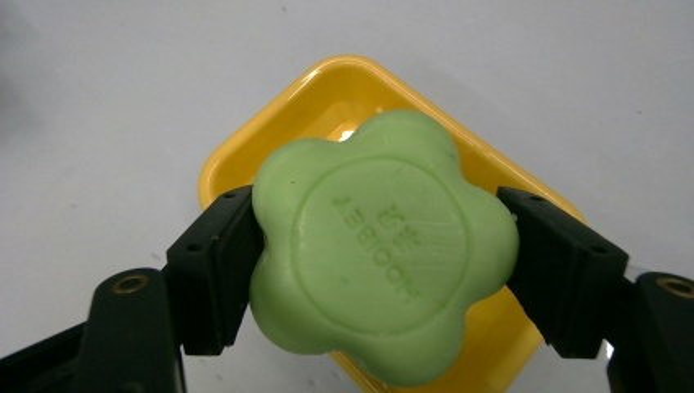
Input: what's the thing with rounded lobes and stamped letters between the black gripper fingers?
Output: it looks like a green flower-shaped bar of soap.
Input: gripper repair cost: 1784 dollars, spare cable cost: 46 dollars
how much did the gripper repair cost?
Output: the gripper repair cost 1784 dollars.
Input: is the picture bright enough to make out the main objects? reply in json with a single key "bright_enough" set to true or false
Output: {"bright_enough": true}
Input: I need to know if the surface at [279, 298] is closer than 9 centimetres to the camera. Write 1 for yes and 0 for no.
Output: 1
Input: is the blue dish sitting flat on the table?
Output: the dish is yellow, not blue
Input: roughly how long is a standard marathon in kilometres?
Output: a marathon is about 42.2 kilometres long.
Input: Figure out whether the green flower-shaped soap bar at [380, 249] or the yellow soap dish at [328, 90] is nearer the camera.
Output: The green flower-shaped soap bar.
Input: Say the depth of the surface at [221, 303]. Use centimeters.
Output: 6.8 centimetres.
